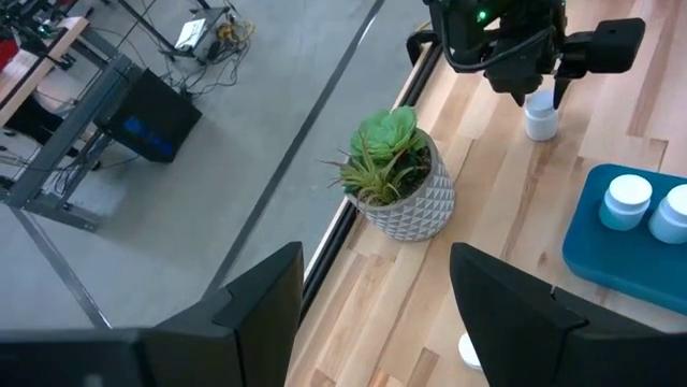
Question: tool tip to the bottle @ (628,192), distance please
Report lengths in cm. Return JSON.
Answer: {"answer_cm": 38.6}

